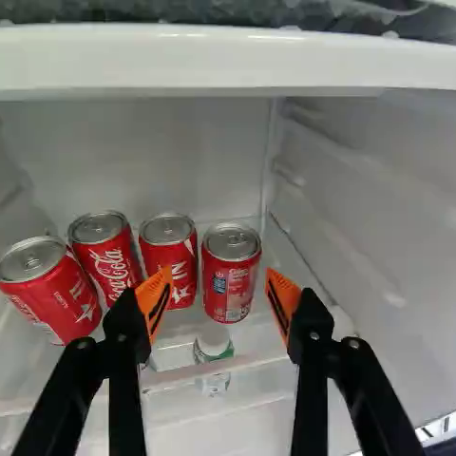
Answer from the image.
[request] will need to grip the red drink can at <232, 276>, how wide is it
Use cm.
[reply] Probably around 5.2 cm.
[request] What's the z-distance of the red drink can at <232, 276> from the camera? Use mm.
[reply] It's roughly 202 mm from the lens.
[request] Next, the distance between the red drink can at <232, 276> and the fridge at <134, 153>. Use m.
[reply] 0.254 m
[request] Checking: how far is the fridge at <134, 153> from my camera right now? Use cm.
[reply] Depth: 34.1 cm.
